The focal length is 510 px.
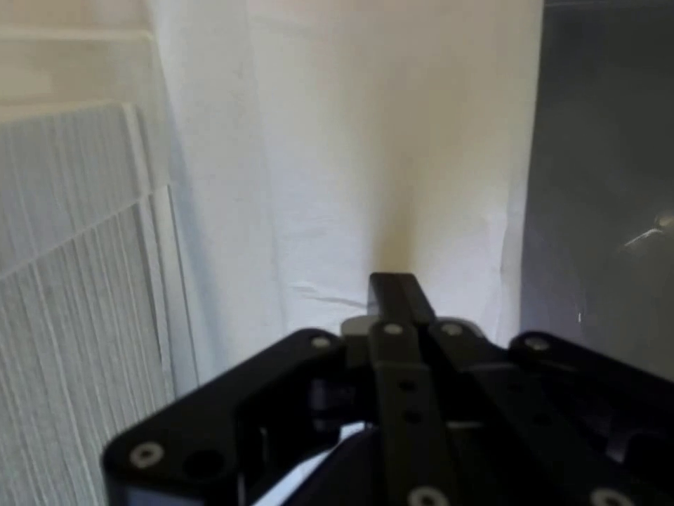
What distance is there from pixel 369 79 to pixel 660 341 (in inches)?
5.10

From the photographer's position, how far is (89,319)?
0.500 feet

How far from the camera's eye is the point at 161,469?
0.080m

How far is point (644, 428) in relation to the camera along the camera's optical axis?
10.5 cm

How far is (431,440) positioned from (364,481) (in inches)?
0.49

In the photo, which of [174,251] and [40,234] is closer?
[40,234]

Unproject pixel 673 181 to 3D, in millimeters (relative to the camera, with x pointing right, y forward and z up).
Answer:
(99, 161, 21)

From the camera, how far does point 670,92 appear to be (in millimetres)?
152

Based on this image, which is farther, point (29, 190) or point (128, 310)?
point (128, 310)

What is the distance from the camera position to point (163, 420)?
9.1cm

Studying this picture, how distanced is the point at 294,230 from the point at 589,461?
0.110 metres

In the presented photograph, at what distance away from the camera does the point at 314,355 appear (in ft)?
0.375

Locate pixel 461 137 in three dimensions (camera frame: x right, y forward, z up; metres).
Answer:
(0.037, 0.156, 0.034)

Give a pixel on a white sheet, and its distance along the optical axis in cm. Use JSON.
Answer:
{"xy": [321, 162], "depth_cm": 15.9}

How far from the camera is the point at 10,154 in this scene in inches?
4.77

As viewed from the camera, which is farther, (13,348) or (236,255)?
(236,255)

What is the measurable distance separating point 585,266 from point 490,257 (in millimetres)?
31

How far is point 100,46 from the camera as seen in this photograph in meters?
0.159
